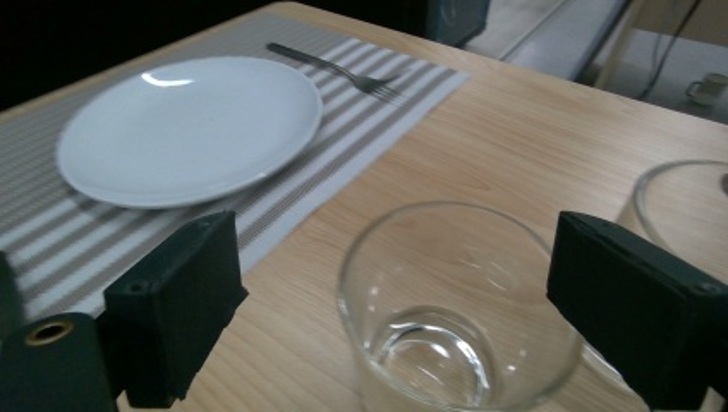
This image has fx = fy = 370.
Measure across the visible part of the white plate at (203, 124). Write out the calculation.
Physical size ≈ 19.5 cm
Edge pixels: (57, 161), (320, 103)
Apparent size = √((320 − 57)² + (161 − 103)²) = 269 px
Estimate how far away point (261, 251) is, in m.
0.23
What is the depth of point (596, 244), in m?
0.08
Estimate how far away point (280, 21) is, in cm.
47.5
